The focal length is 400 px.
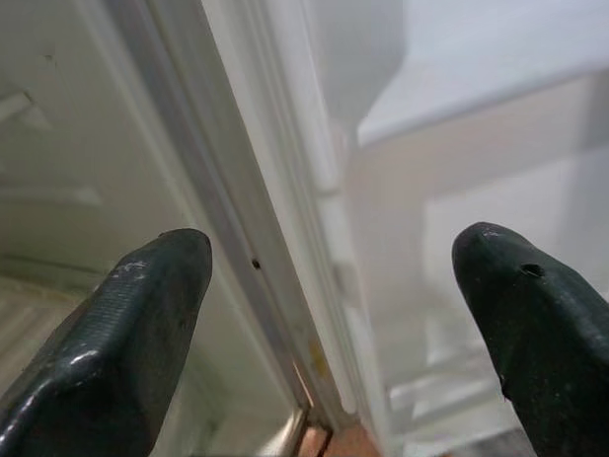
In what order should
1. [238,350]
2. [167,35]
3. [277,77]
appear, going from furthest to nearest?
[238,350]
[167,35]
[277,77]

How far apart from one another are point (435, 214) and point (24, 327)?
14.39 inches

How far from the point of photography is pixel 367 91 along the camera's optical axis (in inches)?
8.35

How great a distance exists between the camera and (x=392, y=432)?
0.345 m

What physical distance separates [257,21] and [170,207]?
19.1 cm

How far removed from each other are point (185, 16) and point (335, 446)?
504mm

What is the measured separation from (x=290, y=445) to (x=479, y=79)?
44.5 cm

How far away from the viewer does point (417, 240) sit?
13.27 inches

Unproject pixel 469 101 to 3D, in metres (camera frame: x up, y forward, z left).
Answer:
(0.065, 0.201, -0.084)

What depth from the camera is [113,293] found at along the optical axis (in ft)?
0.215

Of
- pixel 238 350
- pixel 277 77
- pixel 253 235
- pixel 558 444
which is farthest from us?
pixel 238 350

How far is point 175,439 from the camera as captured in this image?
434 millimetres

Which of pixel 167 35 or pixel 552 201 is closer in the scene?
pixel 167 35

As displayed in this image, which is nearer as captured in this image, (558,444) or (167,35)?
(558,444)

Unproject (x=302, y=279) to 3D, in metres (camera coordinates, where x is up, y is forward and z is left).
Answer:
(-0.035, 0.268, 0.001)

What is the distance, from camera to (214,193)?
0.291m

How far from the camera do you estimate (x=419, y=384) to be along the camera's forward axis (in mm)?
318

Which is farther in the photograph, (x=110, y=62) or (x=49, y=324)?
(x=49, y=324)

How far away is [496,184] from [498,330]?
0.884 feet

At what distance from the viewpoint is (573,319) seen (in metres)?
0.060

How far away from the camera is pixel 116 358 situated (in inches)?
2.27

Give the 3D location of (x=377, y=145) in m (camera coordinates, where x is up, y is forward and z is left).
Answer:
(0.041, 0.198, -0.036)

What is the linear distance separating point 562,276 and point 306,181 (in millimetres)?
127
